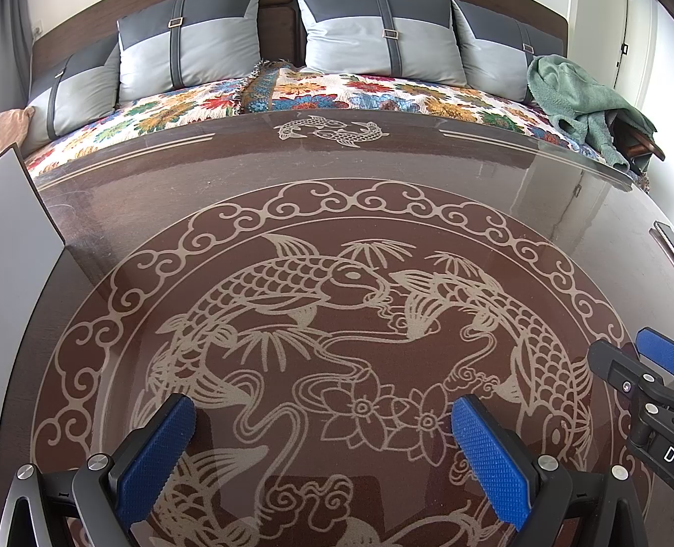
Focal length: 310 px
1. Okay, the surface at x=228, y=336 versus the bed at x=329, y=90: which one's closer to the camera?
surface at x=228, y=336
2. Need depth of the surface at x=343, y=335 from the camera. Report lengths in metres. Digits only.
0.131
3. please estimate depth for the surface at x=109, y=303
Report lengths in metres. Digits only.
0.138
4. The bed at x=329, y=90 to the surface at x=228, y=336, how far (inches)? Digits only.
27.6
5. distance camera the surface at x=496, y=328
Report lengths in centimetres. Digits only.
13.7
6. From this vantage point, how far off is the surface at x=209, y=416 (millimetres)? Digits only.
103
